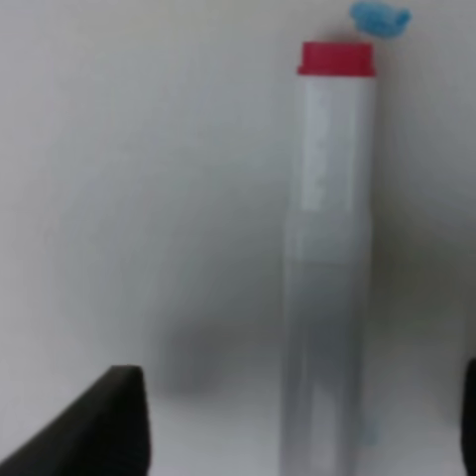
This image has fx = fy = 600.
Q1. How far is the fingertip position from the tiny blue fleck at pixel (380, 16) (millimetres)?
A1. It measures 75 mm.

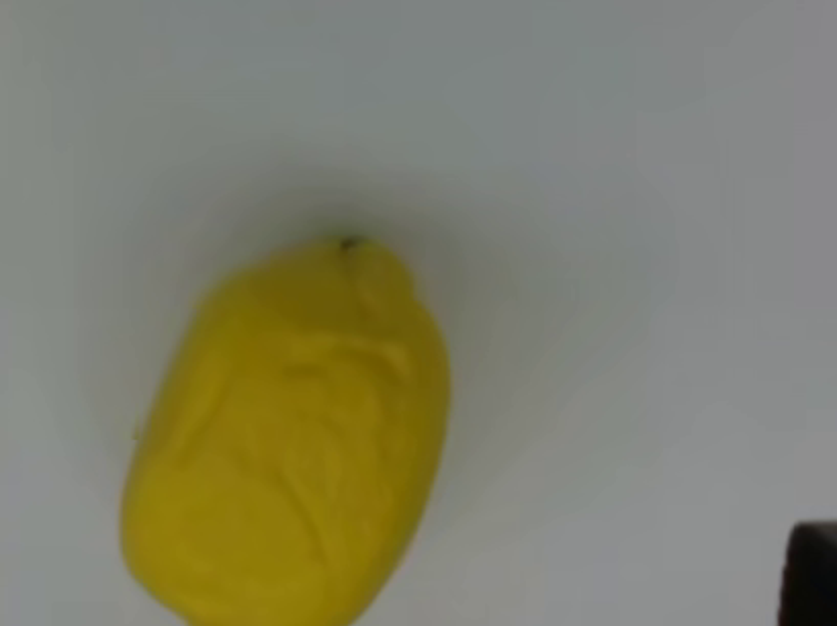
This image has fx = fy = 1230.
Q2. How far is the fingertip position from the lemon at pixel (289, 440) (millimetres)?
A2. It measures 114 mm.

